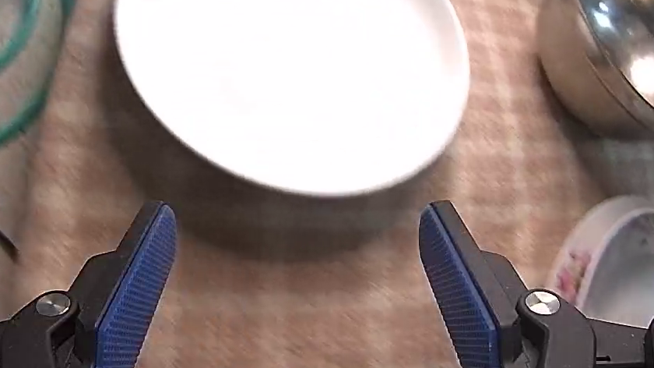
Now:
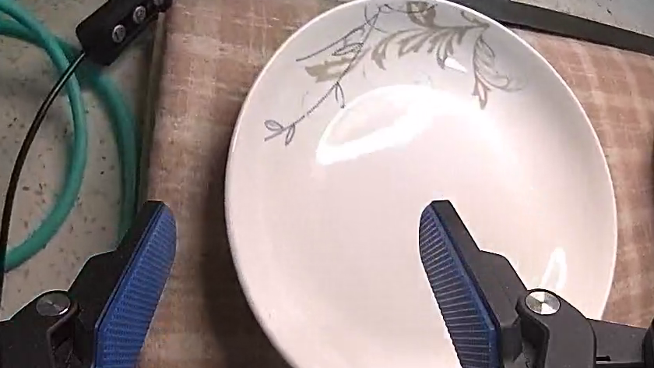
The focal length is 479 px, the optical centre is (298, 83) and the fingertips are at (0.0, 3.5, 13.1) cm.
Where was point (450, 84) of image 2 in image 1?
out of view
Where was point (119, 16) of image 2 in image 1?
out of view
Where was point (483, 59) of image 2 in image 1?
out of view
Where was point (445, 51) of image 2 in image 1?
out of view
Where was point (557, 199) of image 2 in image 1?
[414, 56]
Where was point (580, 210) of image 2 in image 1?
[434, 67]
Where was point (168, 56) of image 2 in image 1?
out of view
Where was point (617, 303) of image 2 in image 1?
[492, 160]
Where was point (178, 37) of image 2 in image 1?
out of view
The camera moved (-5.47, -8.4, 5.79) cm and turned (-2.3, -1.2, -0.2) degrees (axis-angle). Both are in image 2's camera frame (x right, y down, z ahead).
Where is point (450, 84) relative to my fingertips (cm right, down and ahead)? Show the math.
Match in image 1: out of view, so can't triangulate
Estimated depth ~ 22.1 cm
Right of the camera ~ 7.3 cm
Down from the camera ~ 0.0 cm
Offset = (right, down, depth) - fingertips = (7.3, 0.0, 22.1) - (0.0, 3.5, 13.1) = (7.3, -3.5, 9.0) cm
Would closing now pinch that exact spot? no
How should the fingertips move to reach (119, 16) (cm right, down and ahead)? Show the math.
Match in image 1: out of view, so can't triangulate
Estimated depth ~ 20.0 cm
Right of the camera ~ -7.9 cm
Down from the camera ~ -3.0 cm
Offset = (right, down, depth) - fingertips = (-7.9, -3.0, 20.0) - (0.0, 3.5, 13.1) = (-7.9, -6.5, 6.9) cm
Would closing now pinch that exact spot? no
